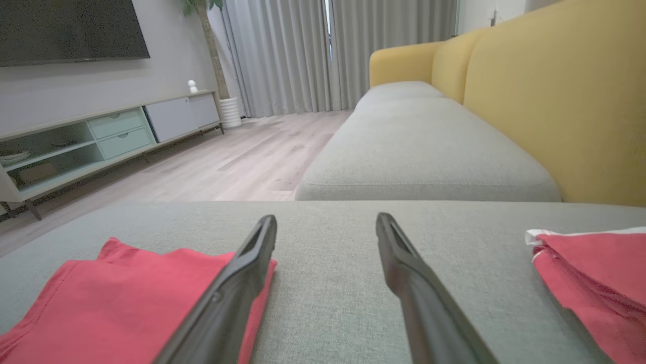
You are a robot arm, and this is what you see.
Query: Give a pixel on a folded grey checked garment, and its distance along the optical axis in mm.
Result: not in this picture
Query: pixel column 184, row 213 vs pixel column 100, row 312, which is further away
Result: pixel column 184, row 213
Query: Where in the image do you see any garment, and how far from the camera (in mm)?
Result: column 125, row 298, 196 millimeters
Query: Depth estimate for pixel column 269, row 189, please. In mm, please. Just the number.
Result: 1387
